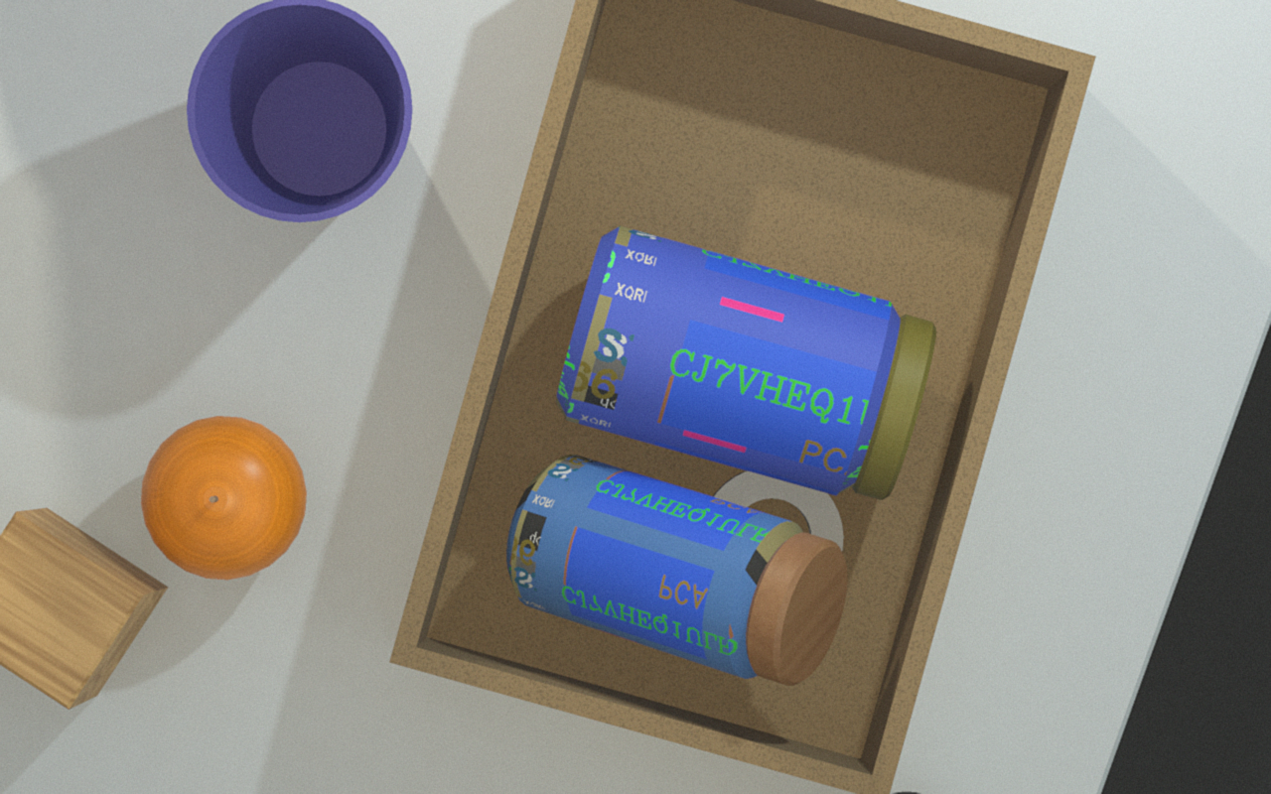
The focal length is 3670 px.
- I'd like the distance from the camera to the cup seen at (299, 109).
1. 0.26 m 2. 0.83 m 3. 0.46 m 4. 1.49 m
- 4
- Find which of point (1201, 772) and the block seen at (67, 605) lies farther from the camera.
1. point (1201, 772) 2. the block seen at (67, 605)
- 1
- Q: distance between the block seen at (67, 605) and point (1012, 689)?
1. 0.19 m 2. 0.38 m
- 2
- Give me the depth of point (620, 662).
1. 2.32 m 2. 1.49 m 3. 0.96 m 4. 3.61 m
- 2
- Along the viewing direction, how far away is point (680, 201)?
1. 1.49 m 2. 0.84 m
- 1
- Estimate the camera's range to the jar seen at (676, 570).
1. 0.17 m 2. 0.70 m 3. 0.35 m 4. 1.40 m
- 4
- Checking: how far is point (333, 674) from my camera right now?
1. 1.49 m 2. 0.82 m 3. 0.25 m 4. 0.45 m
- 1
